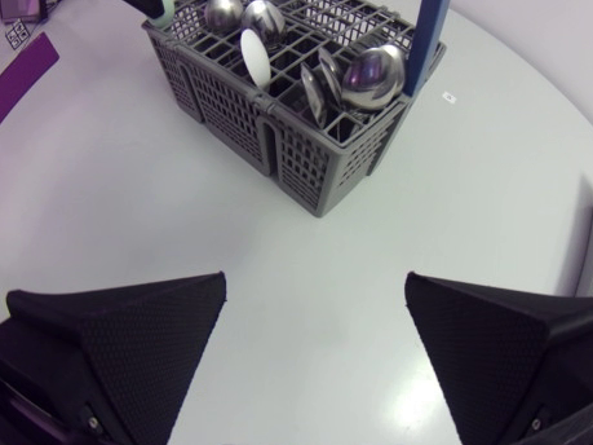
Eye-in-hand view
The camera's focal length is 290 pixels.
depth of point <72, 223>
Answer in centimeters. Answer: 25.3 centimeters, roughly.
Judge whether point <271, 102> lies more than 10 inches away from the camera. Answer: No.
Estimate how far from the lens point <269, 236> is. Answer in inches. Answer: Close to 10.0 inches.
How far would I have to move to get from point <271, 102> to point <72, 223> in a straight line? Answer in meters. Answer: 0.261 meters
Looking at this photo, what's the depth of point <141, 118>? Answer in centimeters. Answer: 29.4 centimeters, roughly.
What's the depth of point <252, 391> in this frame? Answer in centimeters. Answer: 21.3 centimeters.
